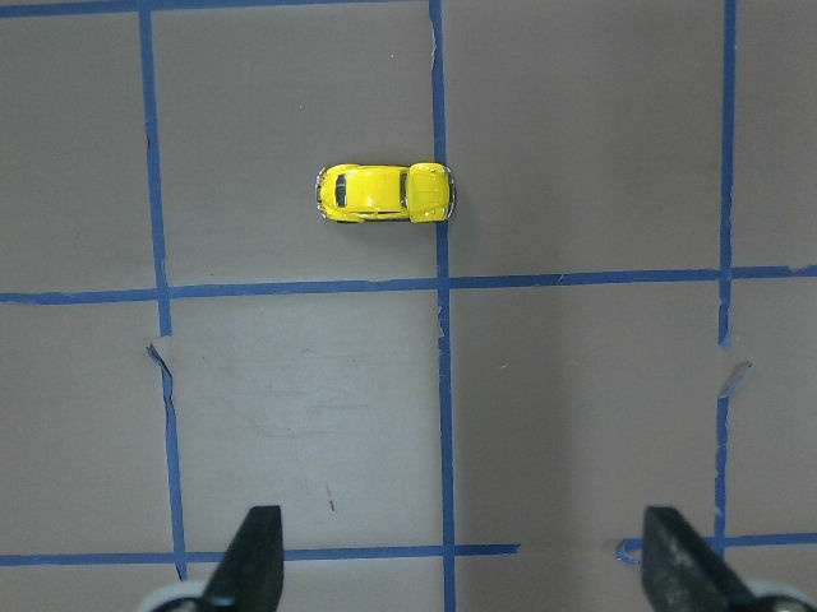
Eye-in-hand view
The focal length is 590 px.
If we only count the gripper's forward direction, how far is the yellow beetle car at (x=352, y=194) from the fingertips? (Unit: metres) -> Estimated 0.320 metres.
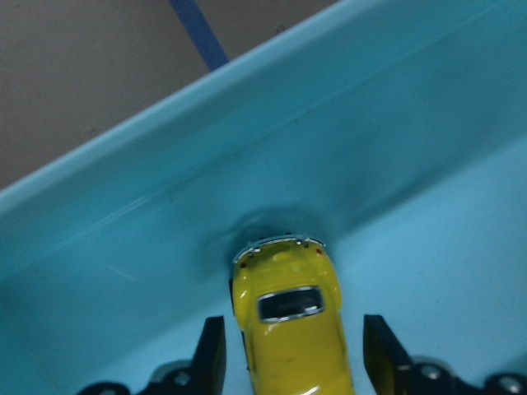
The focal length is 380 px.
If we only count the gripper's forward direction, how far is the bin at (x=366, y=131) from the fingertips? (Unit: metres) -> Estimated 0.026 metres.
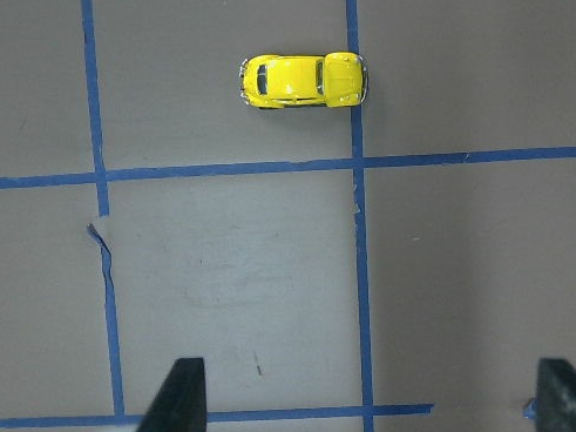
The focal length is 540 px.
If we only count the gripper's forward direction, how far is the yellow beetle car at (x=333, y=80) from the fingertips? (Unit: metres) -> Estimated 0.324 metres.
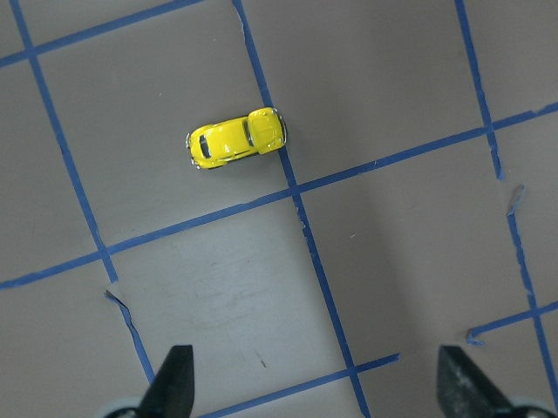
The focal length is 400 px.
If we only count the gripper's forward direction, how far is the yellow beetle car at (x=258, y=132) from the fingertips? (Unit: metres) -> Estimated 0.298 metres.
